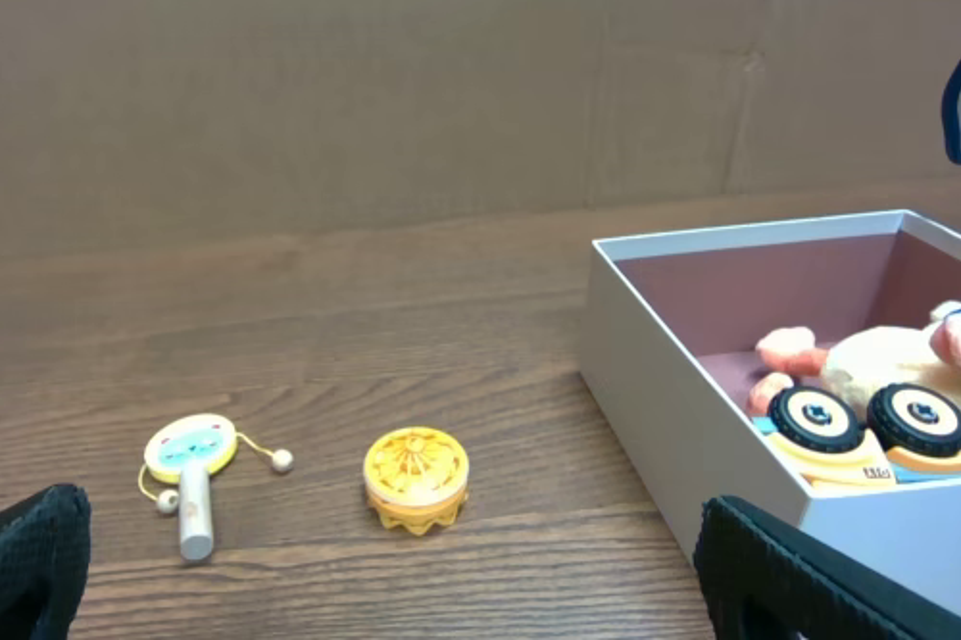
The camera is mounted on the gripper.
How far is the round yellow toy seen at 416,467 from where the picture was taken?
Looks like 30.5 centimeters.
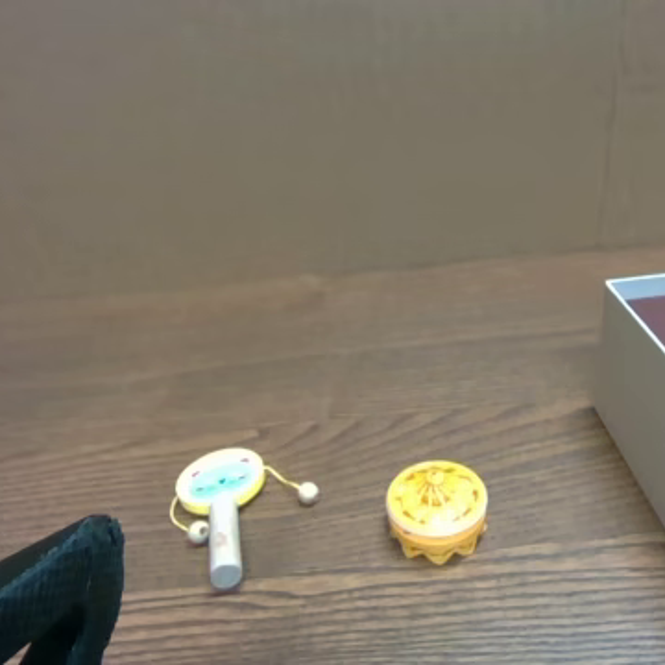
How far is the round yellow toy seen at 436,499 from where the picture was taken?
Looks like 30.5 centimeters.
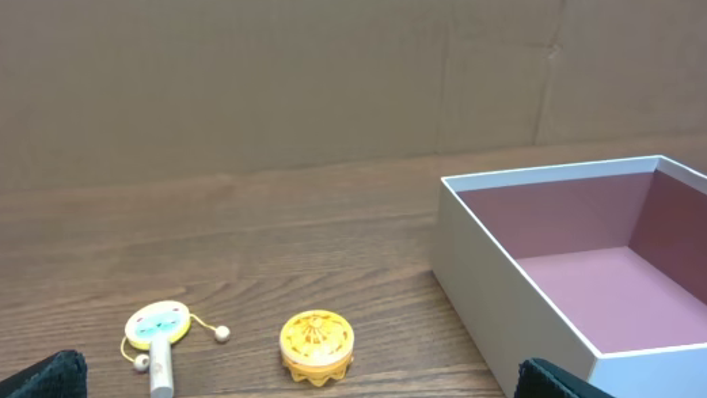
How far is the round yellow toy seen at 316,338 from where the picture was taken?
Looks like 30.5 centimeters.
